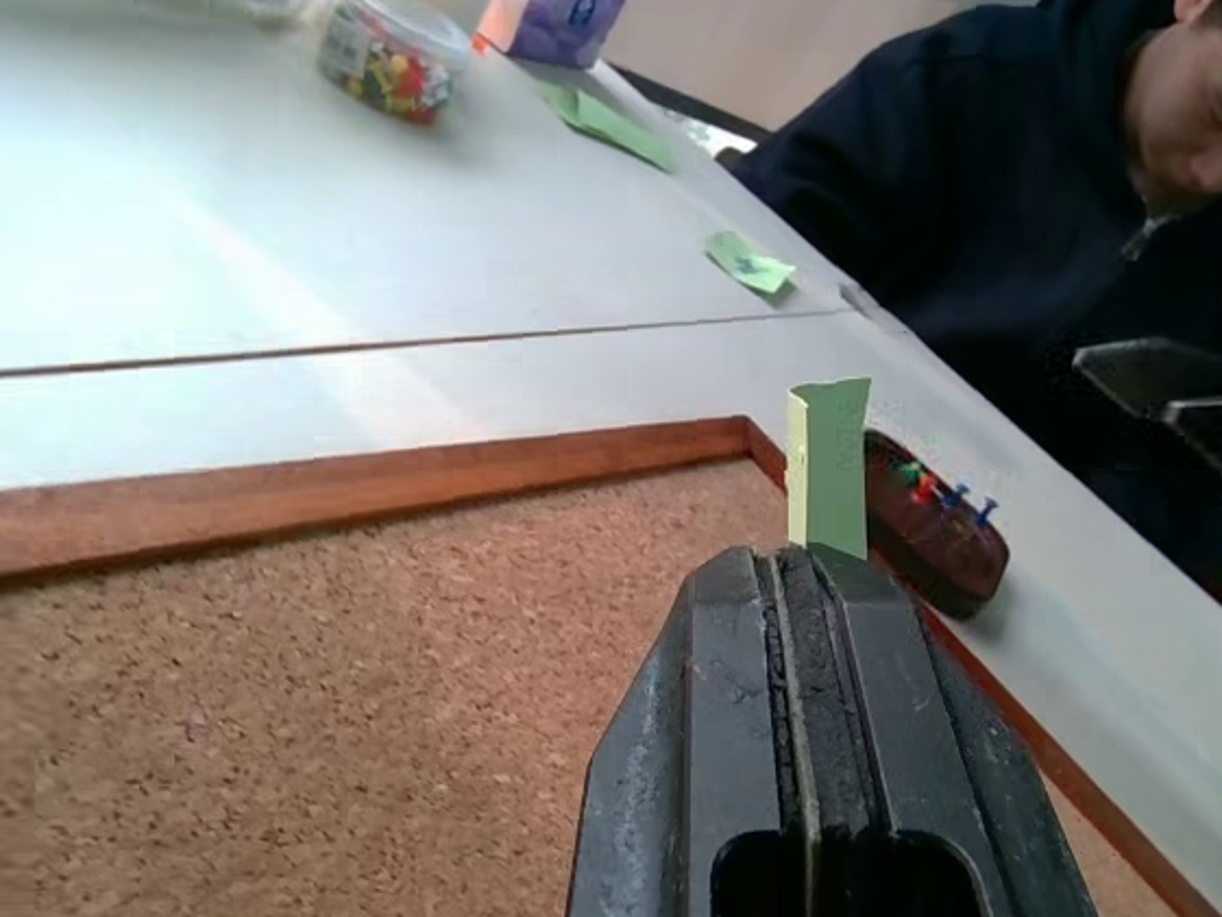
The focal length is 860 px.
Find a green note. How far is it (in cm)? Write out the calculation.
Location: (824, 482)
Edges: (787, 467), (863, 468)
Apparent size = sqrt((863 - 787)^2 + (468 - 467)^2) = 76 px
Real size: about 1.1 cm
Depth = focal length * real size / apparent size = 860 * 1.1 / 76 = 12.4 cm
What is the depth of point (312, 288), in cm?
25.9
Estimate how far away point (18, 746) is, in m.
0.12
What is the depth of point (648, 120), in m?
0.70
